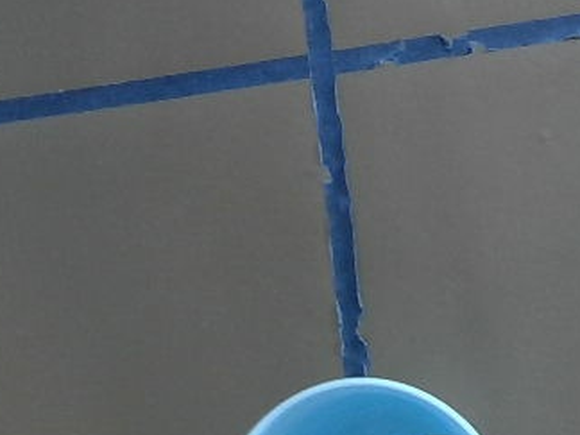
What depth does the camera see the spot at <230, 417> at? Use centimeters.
30.8 cm
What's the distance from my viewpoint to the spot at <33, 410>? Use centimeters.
32.3 cm
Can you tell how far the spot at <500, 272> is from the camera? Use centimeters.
29.6 cm
